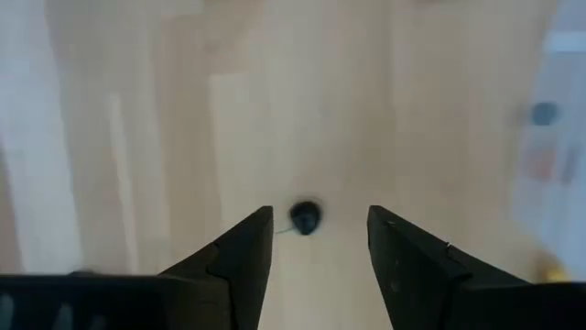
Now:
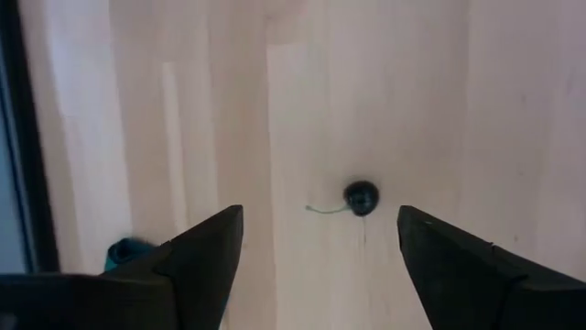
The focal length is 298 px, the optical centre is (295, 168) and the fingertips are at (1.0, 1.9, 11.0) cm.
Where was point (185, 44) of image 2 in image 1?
[131, 76]
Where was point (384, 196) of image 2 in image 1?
[327, 214]
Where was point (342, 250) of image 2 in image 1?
[291, 269]
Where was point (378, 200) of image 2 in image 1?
[322, 218]
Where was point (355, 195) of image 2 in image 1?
[300, 215]
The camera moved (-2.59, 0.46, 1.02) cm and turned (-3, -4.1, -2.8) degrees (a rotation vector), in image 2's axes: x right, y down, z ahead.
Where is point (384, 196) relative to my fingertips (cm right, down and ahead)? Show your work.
Same point in image 1: (327, 214)
Lens distortion: small
Corrected for the turn = (327, 214) rotated by (3, 4.1, 2.8) degrees = (347, 201)
Parallax in x = 347 - 384 = -37 px
Pixels from centre = 347 - 295 = 52 px
Depth = (focal length * move right - pixels from centre * move ahead) / parallax = (298 * (-2.59) - 52 * 1.02) / (-37) = (-771.82 - 53.04) / (-37) = -824.86 / (-37) = 22.3 cm
Right of the camera = (x - centre x) * depth / focal length = (384 - 295) * 22.3 / 298 = 6.7 cm
Down from the camera = (y - centre y) * depth / focal length = (196 - 168) * 22.3 / 298 = 2.1 cm
Offset = (right, down, depth) - fingertips = (6.7, 2.1, 22.3) - (1.0, 1.9, 11.0) = (5.7, 0.2, 11.3) cm
If I closed now, would that point be between the fingertips? no
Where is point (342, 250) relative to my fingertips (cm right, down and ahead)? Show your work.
Same point in image 1: (291, 269)
Lens distortion: small
Corrected for the turn = (291, 269) rotated by (3, 4.1, 2.8) degrees = (308, 252)
Parallax in x = 308 - 342 = -34 px
Pixels from centre = 308 - 295 = 13 px
Depth = (focal length * move right - pixels from centre * move ahead) / parallax = (298 * (-2.59) - 13 * 1.02) / (-34) = (-771.82 - 13.26) / (-34) = -785.08 / (-34) = 23.1 cm
Right of the camera = (x - centre x) * depth / focal length = (342 - 295) * 23.1 / 298 = 3.6 cm
Down from the camera = (y - centre y) * depth / focal length = (250 - 168) * 23.1 / 298 = 6.4 cm
Offset = (right, down, depth) - fingertips = (3.6, 6.4, 23.1) - (1.0, 1.9, 11.0) = (2.6, 4.5, 12.1) cm
If I closed now, would that point be between the fingertips? no
